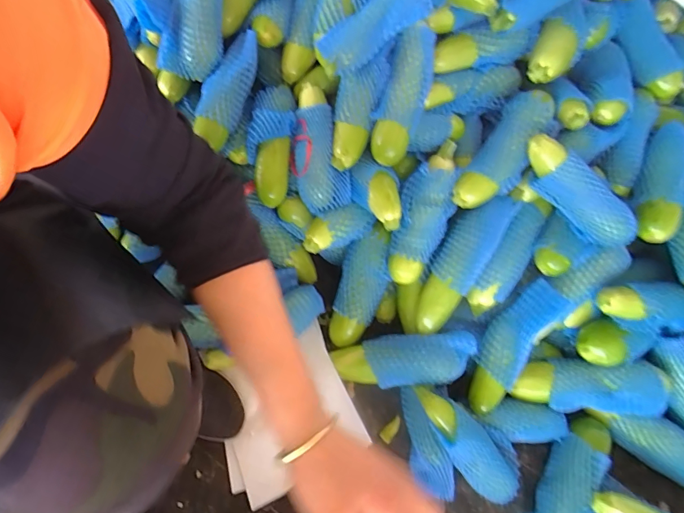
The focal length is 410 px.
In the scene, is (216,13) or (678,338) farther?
(678,338)

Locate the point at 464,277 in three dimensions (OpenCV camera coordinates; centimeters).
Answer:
(18.5, 3.1, 64.6)

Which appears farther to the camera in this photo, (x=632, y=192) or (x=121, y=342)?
(x=632, y=192)

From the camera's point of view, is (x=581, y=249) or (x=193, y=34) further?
(x=581, y=249)

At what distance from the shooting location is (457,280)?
0.644 m

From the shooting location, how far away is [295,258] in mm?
720

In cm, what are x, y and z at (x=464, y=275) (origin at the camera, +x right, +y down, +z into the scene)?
(18.6, 2.8, 64.6)

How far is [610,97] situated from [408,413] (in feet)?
2.042

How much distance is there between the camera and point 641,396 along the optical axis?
0.683 meters

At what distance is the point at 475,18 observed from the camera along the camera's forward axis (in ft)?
2.100

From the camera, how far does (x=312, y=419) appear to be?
32.8 cm

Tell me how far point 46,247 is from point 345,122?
44.6 centimetres

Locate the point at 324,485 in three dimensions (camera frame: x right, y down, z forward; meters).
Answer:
(-0.014, 0.174, 0.317)

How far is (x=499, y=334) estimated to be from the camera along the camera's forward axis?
67.0 cm

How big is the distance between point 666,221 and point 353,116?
1.636 ft

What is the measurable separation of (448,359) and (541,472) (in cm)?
25.9

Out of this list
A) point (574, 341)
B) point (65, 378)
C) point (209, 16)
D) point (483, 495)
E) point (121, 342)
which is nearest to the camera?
point (65, 378)

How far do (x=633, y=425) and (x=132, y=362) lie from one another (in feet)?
2.503

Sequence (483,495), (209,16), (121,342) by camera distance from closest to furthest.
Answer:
(121,342), (209,16), (483,495)

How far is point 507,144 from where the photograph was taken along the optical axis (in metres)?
0.629

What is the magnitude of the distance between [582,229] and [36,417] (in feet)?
2.266

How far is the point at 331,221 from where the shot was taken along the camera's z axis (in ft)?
2.097

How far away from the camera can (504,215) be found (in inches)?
25.86
